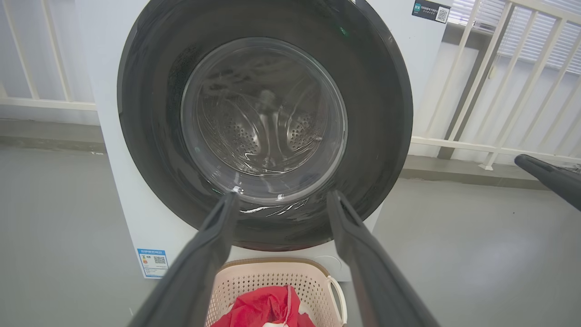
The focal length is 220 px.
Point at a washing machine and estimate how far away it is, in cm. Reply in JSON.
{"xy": [257, 92], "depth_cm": 43.0}
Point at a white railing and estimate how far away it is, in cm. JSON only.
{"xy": [497, 148], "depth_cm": 153.9}
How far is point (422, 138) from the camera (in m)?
1.502
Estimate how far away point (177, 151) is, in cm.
42.3
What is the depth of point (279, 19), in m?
0.314
